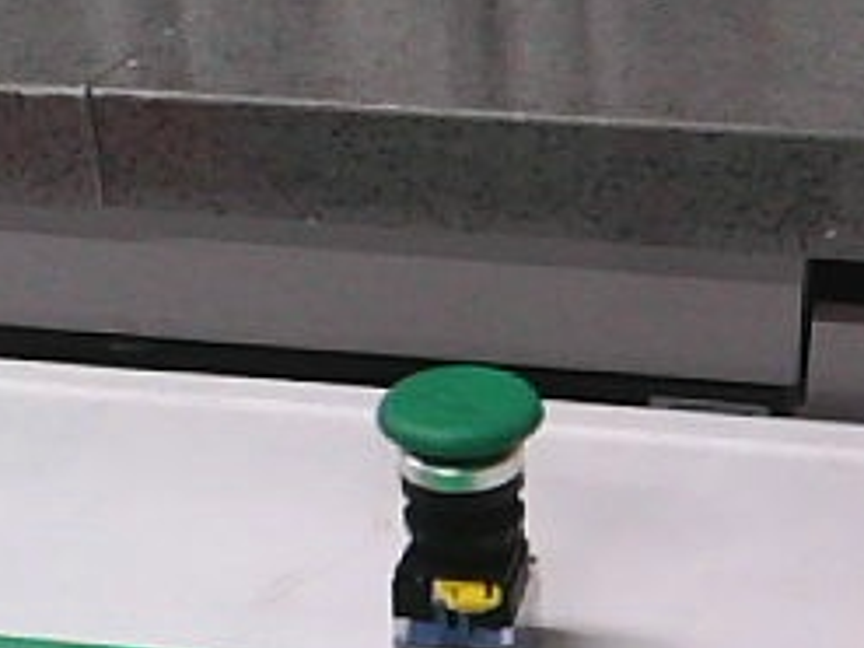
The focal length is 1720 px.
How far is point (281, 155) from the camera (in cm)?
53.2
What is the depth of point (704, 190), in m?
0.513
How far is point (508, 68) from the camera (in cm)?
55.9
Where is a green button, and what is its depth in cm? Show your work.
Position in the image: (463, 411)
Endpoints: (379, 415), (540, 415)
Size in the image = 540 - 379 = 161 px
True size ≈ 3.7 cm
Depth = focal length · true size / size in the image = 1720 · 3.7 / 161 = 39.5 cm
